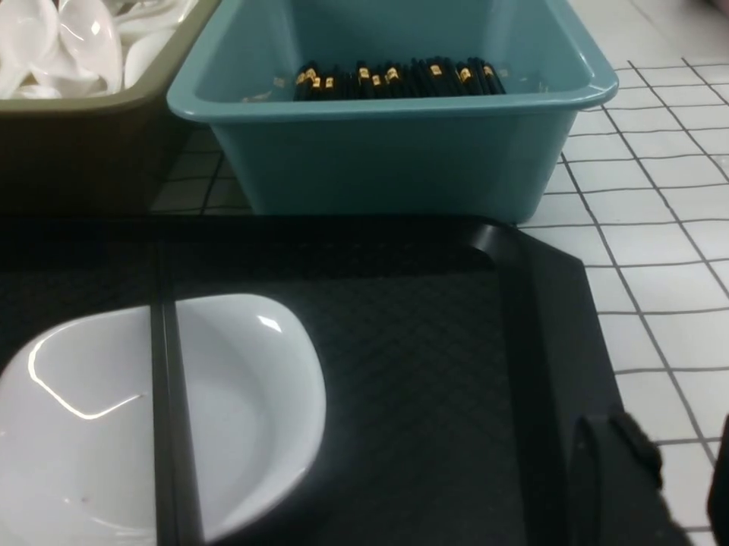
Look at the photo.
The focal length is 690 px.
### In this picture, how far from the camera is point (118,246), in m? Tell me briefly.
Approximately 0.41 m.

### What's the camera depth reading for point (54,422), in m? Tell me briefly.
I'd estimate 0.28 m.

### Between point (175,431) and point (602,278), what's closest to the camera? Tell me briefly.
Point (175,431) sits closer.

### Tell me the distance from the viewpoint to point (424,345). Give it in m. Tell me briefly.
Around 0.33 m.

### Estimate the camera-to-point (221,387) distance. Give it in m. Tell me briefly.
I'd say 0.30 m.

